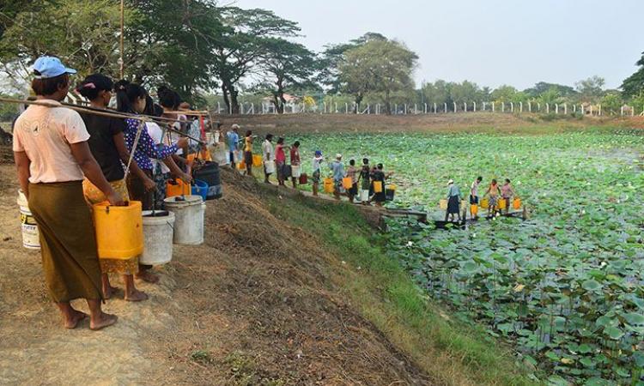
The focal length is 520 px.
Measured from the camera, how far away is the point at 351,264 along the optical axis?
8.93 metres

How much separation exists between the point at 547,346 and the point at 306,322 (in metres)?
3.56

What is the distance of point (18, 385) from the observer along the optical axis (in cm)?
276

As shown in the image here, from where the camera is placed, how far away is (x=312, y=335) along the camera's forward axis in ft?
14.1

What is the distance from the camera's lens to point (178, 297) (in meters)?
4.02

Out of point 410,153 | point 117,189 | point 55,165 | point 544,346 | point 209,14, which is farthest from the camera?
point 410,153

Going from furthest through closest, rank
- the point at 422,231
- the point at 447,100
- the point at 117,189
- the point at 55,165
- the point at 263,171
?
the point at 447,100 → the point at 263,171 → the point at 422,231 → the point at 117,189 → the point at 55,165

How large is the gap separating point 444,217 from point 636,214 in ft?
15.7

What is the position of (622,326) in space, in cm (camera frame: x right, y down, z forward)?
(373, 166, 640)

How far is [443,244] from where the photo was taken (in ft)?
33.4

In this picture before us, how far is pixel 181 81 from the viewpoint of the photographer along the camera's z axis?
19.2 metres

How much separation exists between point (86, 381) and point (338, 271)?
534cm

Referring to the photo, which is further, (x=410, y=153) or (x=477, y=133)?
(x=477, y=133)

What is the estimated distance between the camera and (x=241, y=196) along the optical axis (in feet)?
29.8

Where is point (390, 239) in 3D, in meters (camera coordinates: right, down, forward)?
(1.47, 1.00, 11.08)

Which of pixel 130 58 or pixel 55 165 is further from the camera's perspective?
pixel 130 58

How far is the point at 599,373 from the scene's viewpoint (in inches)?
231

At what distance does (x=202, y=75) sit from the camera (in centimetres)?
2175

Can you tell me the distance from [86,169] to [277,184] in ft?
30.1

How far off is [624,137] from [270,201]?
30766 millimetres

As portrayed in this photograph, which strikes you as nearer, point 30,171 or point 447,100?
point 30,171

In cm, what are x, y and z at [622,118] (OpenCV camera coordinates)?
(2388, -591, 4106)

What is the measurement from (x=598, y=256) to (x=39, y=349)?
30.0ft
